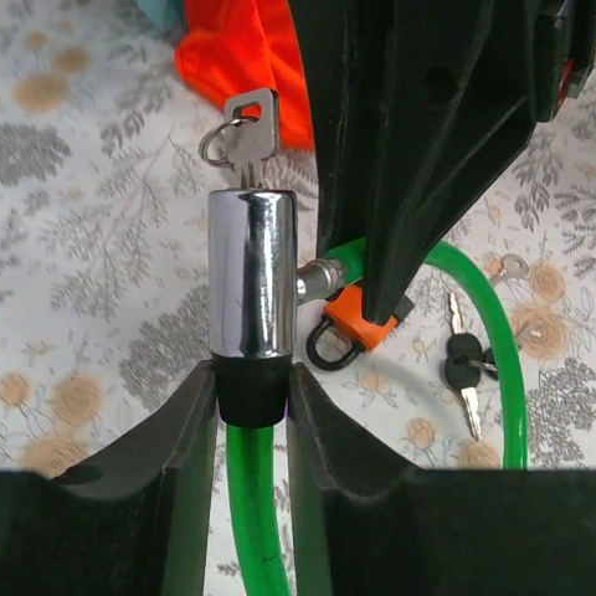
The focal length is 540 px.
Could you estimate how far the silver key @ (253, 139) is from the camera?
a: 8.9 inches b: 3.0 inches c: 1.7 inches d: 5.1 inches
d
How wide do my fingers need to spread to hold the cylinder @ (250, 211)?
0.8 inches.
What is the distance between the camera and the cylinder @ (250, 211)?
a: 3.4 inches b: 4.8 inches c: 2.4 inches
b
